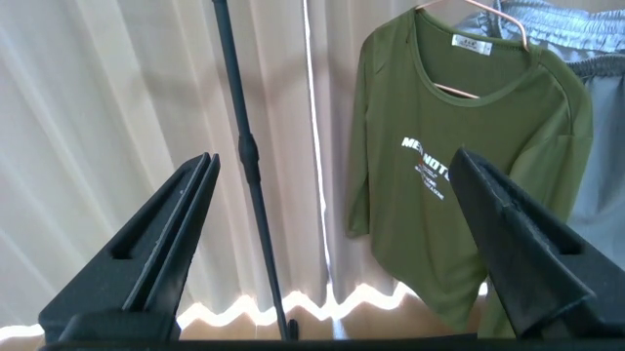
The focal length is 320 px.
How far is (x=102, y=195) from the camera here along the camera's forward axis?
2.735 feet

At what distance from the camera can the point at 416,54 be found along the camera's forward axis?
1.564 feet

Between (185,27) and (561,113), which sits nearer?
(561,113)

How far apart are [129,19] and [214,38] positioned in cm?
16.2

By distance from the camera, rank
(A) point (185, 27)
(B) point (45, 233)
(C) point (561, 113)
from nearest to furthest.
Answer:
(C) point (561, 113) < (A) point (185, 27) < (B) point (45, 233)

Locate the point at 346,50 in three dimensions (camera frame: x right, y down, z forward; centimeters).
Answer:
(8.1, -27.1, 68.6)

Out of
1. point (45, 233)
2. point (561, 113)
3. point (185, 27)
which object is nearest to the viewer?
point (561, 113)

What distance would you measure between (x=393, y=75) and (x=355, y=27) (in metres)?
0.210

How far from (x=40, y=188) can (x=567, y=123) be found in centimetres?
108.7

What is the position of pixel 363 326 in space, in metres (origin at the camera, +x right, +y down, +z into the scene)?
(0.188, 0.515, 1.072)

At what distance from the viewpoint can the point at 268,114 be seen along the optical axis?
0.750m

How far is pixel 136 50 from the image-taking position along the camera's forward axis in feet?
2.109

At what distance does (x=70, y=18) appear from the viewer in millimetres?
610

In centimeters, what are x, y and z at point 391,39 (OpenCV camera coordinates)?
(13.0, -21.3, 49.7)

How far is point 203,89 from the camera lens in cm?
70.0

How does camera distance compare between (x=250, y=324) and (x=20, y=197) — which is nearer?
(x=20, y=197)

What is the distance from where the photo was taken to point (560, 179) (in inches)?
15.11

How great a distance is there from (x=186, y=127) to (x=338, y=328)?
81.7 cm

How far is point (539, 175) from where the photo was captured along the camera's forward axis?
38.9cm

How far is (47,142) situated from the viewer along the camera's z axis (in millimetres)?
740

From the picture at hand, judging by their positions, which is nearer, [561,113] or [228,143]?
[561,113]

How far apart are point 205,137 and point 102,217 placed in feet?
1.313

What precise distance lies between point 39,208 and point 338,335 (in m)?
0.962
